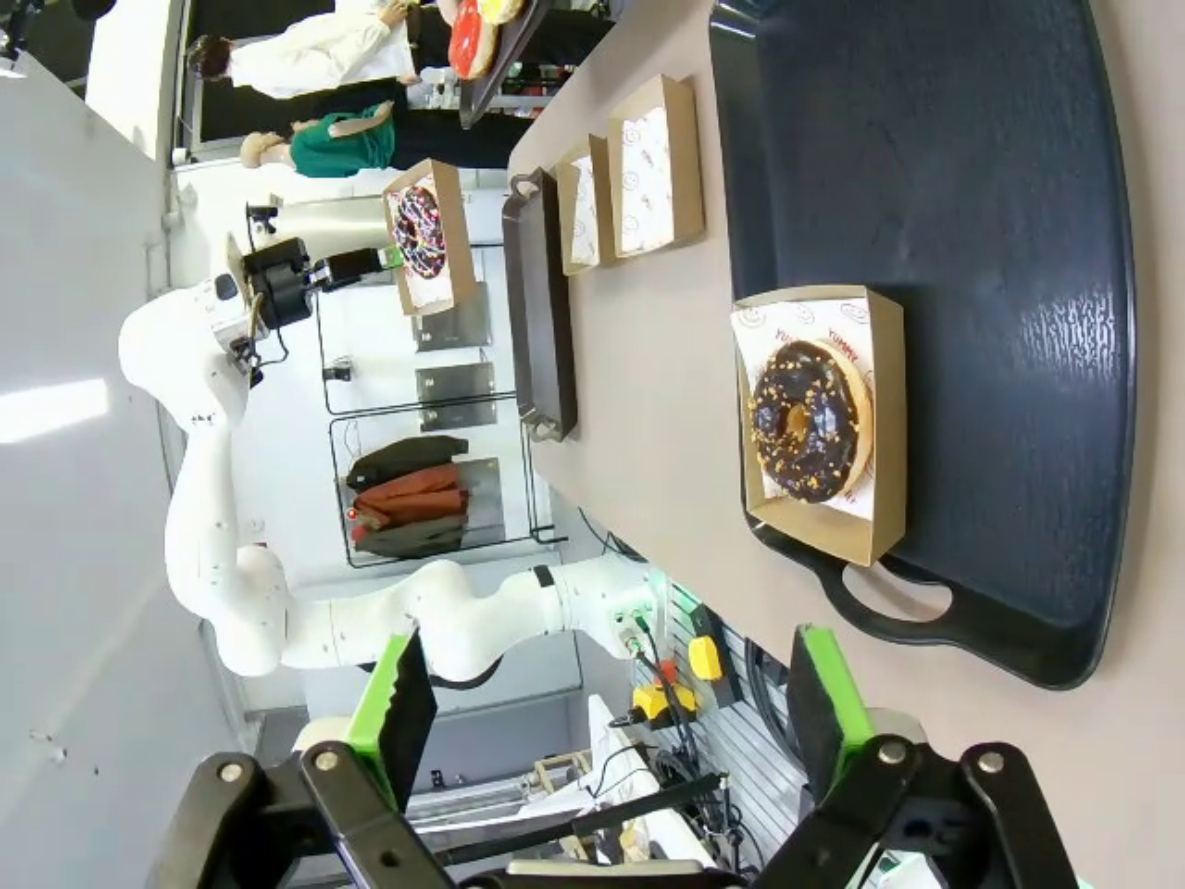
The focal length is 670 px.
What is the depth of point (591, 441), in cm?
88.1
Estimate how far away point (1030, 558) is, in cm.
26.1
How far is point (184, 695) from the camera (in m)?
3.189
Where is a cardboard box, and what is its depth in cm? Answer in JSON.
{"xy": [421, 295], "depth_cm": 65.2}
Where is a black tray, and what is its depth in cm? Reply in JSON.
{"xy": [521, 236], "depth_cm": 109.2}
